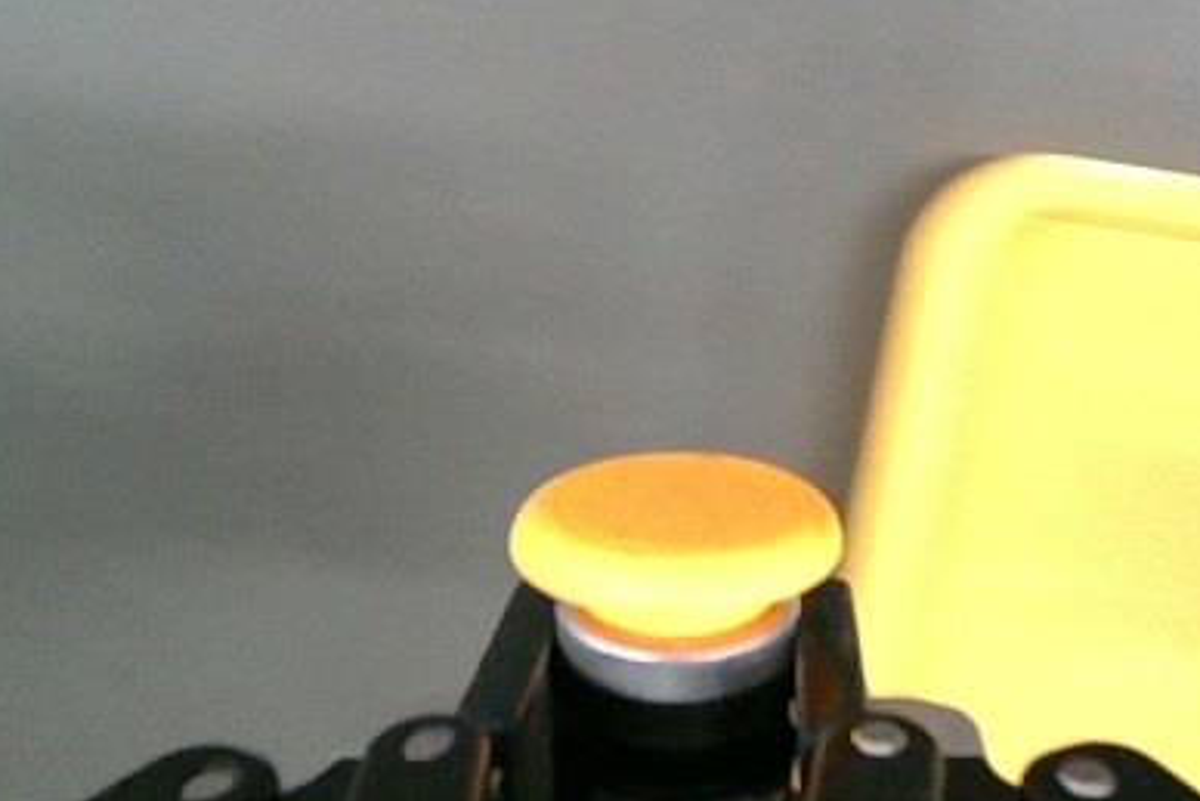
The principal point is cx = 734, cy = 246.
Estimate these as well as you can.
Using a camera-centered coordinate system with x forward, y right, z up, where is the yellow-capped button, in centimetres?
(13.7, -0.9, -3.4)

